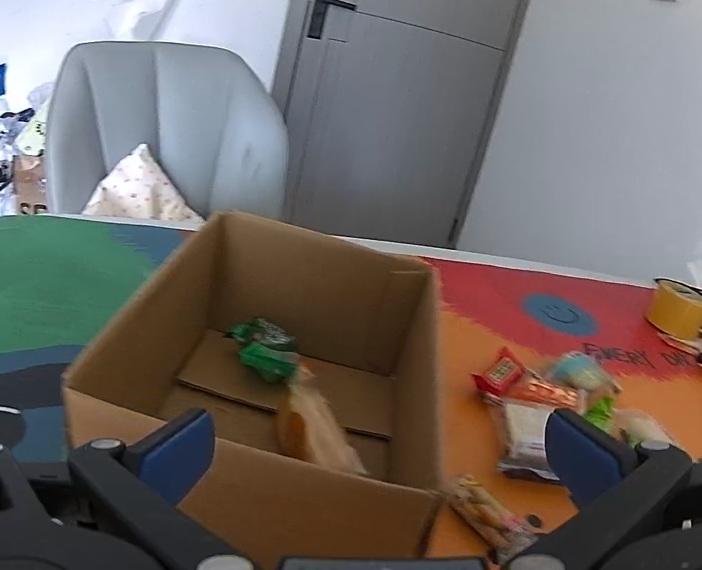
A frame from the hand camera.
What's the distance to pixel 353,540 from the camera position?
7.7 inches

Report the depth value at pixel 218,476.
7.4 inches

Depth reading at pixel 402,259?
14.0 inches

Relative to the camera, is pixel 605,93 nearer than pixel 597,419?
no

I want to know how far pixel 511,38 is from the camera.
72.3 inches

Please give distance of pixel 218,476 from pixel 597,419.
11.1 inches

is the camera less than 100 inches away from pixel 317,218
yes

